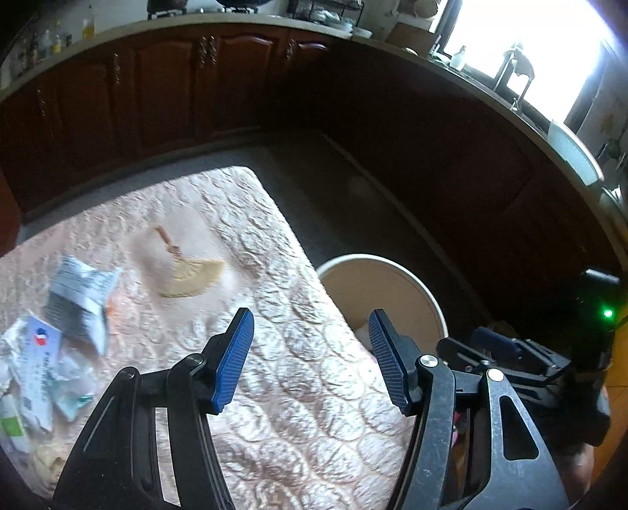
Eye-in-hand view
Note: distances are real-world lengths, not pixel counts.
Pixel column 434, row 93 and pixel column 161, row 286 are 48.3 in apart.
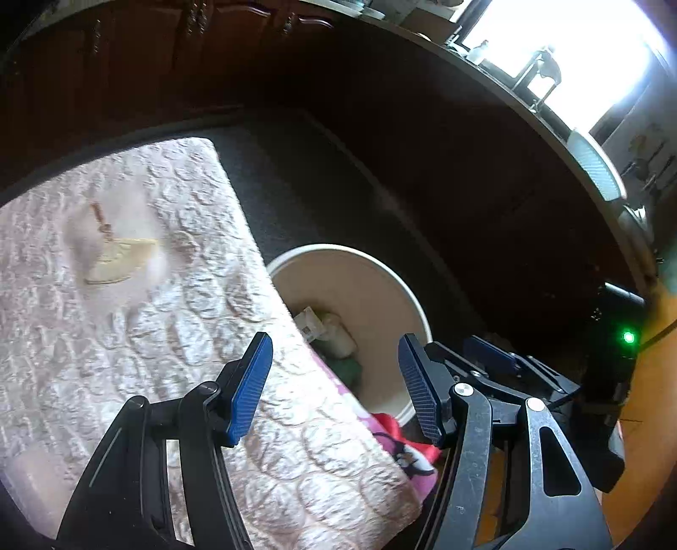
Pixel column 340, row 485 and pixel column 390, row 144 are 51.6 in apart.
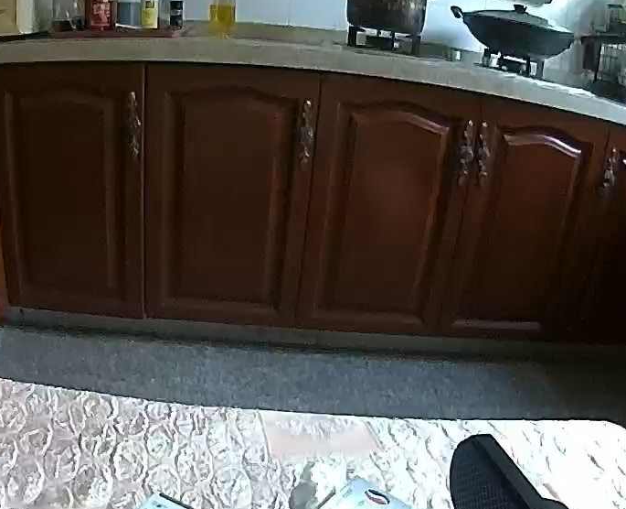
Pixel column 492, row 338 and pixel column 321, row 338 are 20.1 in apart.
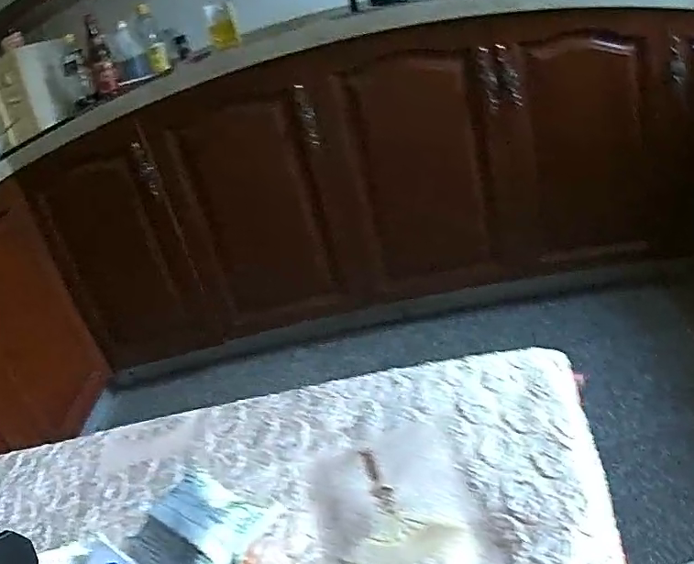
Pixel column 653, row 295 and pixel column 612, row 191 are 12.7 in apart.
